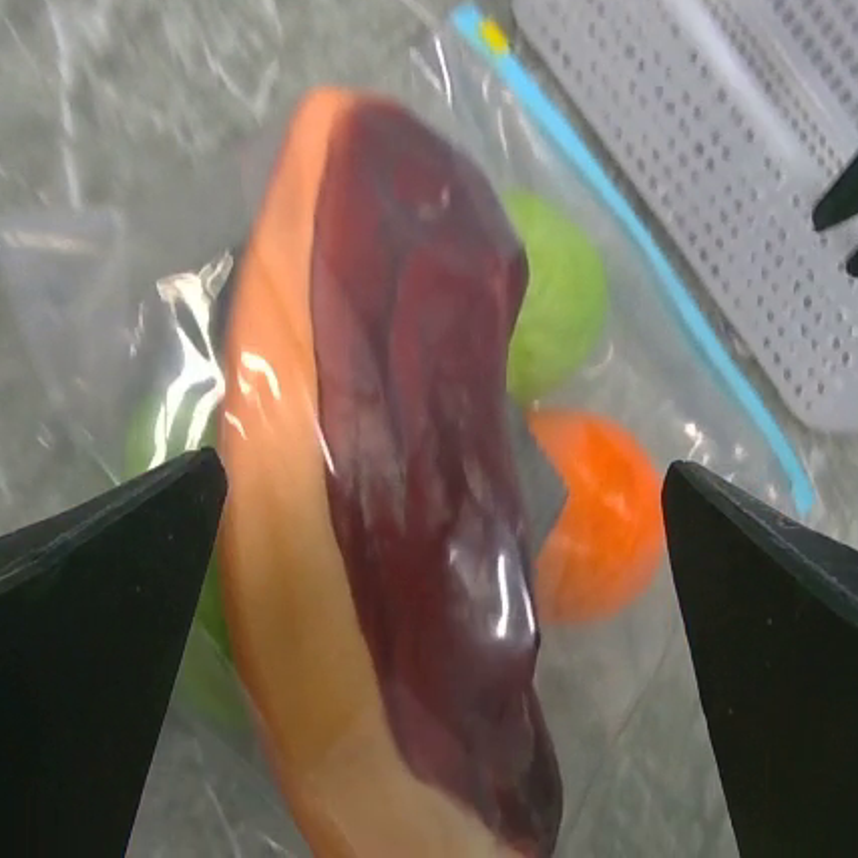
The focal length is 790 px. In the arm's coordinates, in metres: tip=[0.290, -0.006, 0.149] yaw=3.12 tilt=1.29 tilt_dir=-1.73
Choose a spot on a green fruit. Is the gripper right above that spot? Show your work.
Green fruit: pixel (565, 304)
Going straight down, the gripper lands at: (353, 524)
Gap right in the picture ≈ 0.075 m
Gap up in the picture ≈ 0.087 m
Picture right, in the arm's axes = (cos(yaw), sin(yaw)) = (cos(3.12), sin(3.12)) = (-1.000, 0.022)
Picture up, in the arm's axes = (-sin(yaw), cos(yaw)) = (-0.022, -1.000)
Move = gap right · picture right + gap up · picture up = 0.075 · (-1.000, 0.022) + 0.087 · (-0.022, -1.000) = (-0.077, -0.085) m
Goal = tip + move = (0.290, -0.006) + (-0.077, -0.085) = (0.213, -0.091) m
Length of the move = √((-0.077)² + (-0.085)²) = 0.115 m
Lined up (within 0.02 m)? 0.115 ≥ 0.02, so no
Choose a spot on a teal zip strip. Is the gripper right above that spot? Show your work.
Teal zip strip: pixel (477, 29)
Going straight down, the gripper lands at: (353, 524)
Gap right in the picture ≈ 0.068 m
Gap up in the picture ≈ 0.264 m
Picture right, in the arm's axes = (cos(yaw), sin(yaw)) = (cos(3.12), sin(3.12)) = (-1.000, 0.022)
Picture up, in the arm's axes = (-sin(yaw), cos(yaw)) = (-0.022, -1.000)
Move = gap right · picture right + gap up · picture up = 0.068 · (-1.000, 0.022) + 0.264 · (-0.022, -1.000) = (-0.074, -0.263) m
Goal = tip + move = (0.290, -0.006) + (-0.074, -0.263) = (0.216, -0.269) m
Length of the move = √((-0.074)² + (-0.263)²) = 0.273 m
Lined up (within 0.02 m)? 0.273 ≥ 0.02, so no
